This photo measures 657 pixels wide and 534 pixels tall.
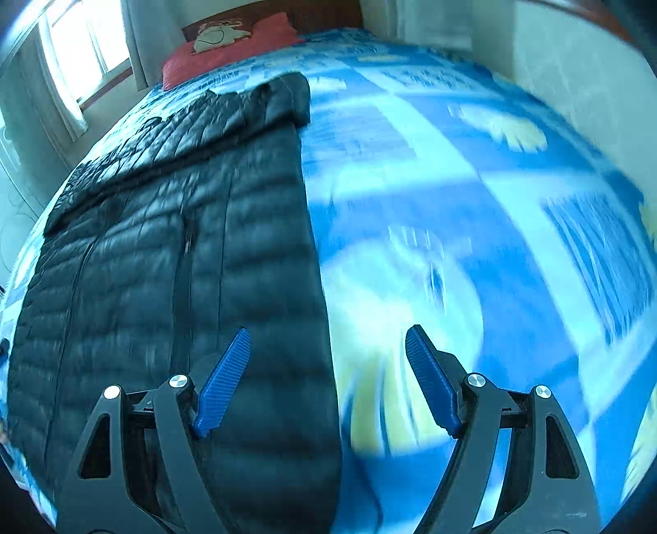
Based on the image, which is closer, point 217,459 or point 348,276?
point 217,459

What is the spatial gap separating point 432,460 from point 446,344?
0.06m

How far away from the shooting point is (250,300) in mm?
140

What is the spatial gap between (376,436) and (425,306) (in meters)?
0.08

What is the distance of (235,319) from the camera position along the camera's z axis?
0.442ft

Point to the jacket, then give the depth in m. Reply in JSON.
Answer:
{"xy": [173, 254], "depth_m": 0.168}

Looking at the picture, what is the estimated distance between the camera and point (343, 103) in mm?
309

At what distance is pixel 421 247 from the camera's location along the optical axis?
0.16 metres

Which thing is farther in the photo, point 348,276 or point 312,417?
point 348,276

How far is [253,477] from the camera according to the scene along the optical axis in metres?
0.09

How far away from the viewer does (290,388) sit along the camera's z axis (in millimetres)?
112

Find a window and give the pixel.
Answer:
(82,45)

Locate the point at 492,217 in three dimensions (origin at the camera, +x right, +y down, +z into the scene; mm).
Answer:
(125, -38, 164)

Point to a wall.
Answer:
[574,60]

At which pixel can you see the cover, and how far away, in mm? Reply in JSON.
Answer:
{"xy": [472, 229], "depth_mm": 160}

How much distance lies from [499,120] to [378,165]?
0.756 feet

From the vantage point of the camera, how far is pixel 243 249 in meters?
0.16

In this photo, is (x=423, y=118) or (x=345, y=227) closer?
(x=345, y=227)

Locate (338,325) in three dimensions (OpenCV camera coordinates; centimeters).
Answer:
(0.5, 3.3, 13.8)

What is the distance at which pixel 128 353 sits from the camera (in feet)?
0.41

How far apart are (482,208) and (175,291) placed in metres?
0.23
